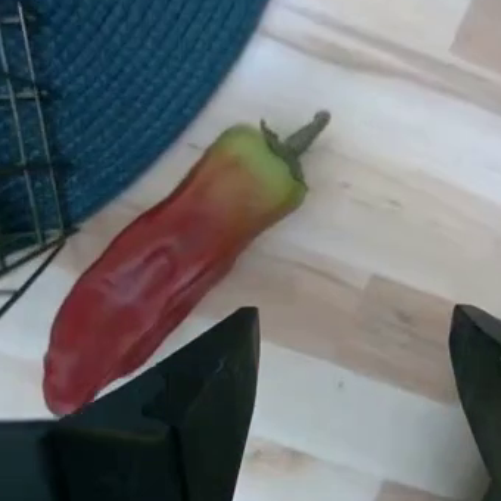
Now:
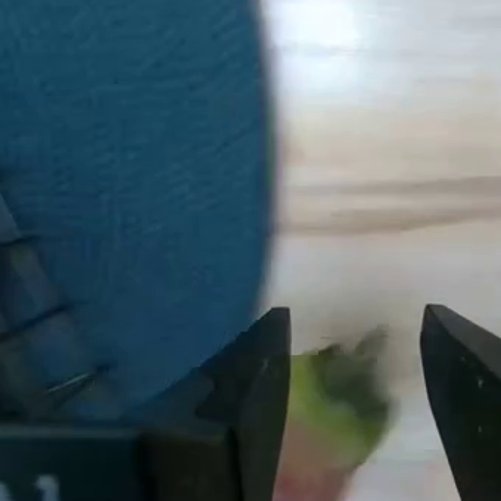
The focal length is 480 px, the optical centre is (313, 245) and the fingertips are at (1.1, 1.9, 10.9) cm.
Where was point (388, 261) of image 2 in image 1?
[335, 89]
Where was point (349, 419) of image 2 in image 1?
[284, 174]
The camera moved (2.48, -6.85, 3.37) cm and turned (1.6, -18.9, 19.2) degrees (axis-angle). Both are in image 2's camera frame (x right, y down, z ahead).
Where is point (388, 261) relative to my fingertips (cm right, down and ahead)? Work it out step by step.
In image 1: (335, 89)
Lens distortion: small
With the camera's turn undone = (335, 89) rotated by (-1.6, 18.9, -19.2) degrees = (443, 70)
Shift in y = 70 − 261 = -191 px
Pixels from centre = 70 − 245 = -175 px
Depth = (focal length × move down − pixels from centre × move ahead) / shift = (480 × (-6.85) − (-175) × 3.37) / (-191) = (-3288 − (-589.75)) / (-191) = -2698.25 / (-191) = 14.1 cm
Right of the camera = (x − centre x) × depth / focal length = (388 − 313) × 14.1 / 480 = 2.2 cm
Down from the camera = (y − centre y) × depth / focal length = (261 − 245) × 14.1 / 480 = 0.5 cm
Offset = (right, down, depth) − fingertips = (2.2, 0.5, 14.1) − (1.1, 1.9, 10.9) = (1.1, -1.4, 3.2) cm
Between the fingers? no
